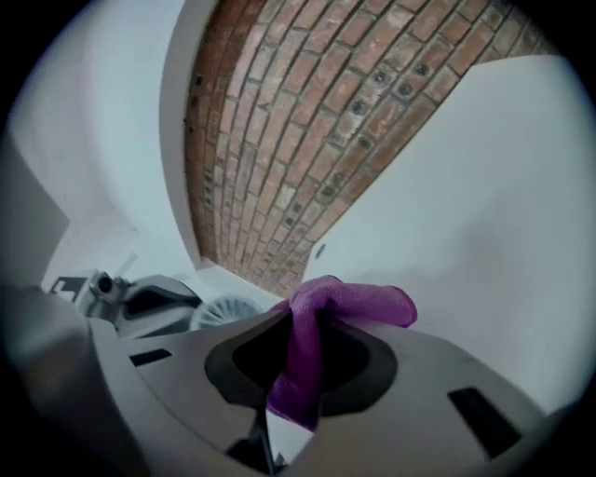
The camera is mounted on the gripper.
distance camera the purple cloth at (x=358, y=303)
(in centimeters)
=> approx. 9.8 cm
